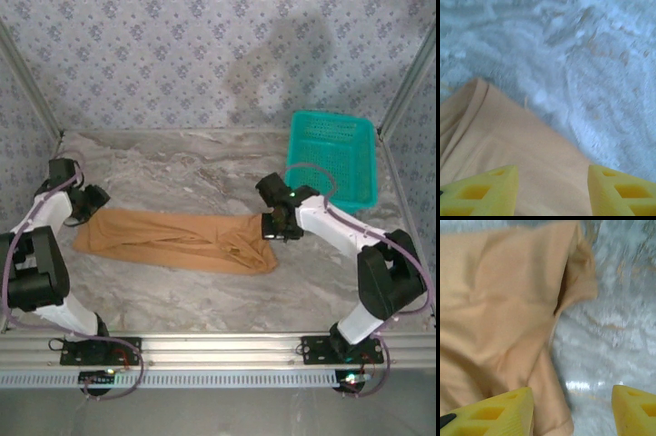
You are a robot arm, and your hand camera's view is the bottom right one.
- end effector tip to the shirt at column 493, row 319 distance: 82 mm.
